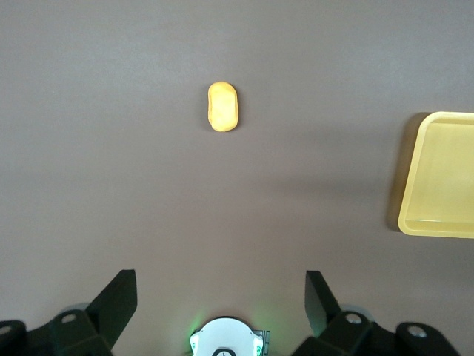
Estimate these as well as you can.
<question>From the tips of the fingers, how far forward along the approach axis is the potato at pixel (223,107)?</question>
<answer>Approximately 37.4 cm.</answer>
